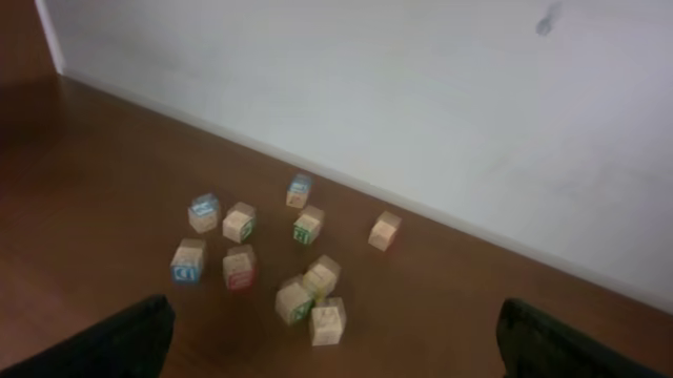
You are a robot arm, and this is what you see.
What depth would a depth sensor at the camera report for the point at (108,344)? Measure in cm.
Its depth is about 6.9 cm.
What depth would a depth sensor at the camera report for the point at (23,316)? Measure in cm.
Its depth is about 35.5 cm.
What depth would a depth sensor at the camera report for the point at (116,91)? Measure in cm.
Its depth is about 84.3 cm.
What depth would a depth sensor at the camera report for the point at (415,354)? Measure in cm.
Its depth is about 39.2 cm.
